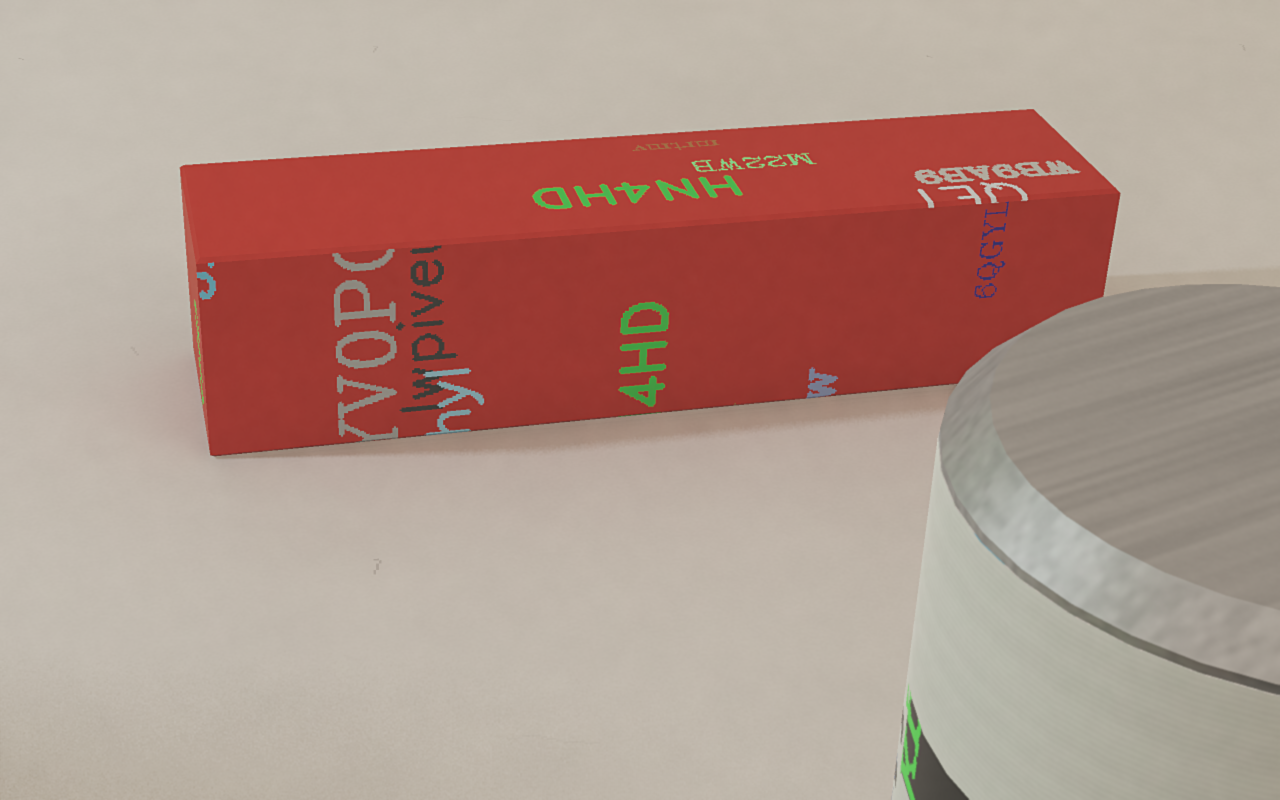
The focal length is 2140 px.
1. What's the distance to the spot at pixel (x=1220, y=422) from the camera position? No need to be exact. Tell me briefly.
About 19 cm.
2. Check whether the distance from the camera to the box at (x=626, y=273) exceeds 22 cm. Reply YES or NO.
YES.
3. From this vantage point, how far off is the spot at pixel (x=254, y=442)? No need to be exact. Tell me briefly.
The spot at pixel (x=254, y=442) sits about 41 cm away.
4. Which would the camera see as farther away: the spot at pixel (x=707, y=319) or the spot at pixel (x=1130, y=590)? Tell me briefly.
The spot at pixel (x=707, y=319) lies farther out.
5. the spot at pixel (x=83, y=291) or the spot at pixel (x=377, y=335) nearer to camera
Tell me briefly.
Pretty sure it's the spot at pixel (x=377, y=335).
6. In this picture, how far from the camera is the spot at pixel (x=743, y=304)? No need to be exact. Tell me briefly.
The depth is 42 cm.
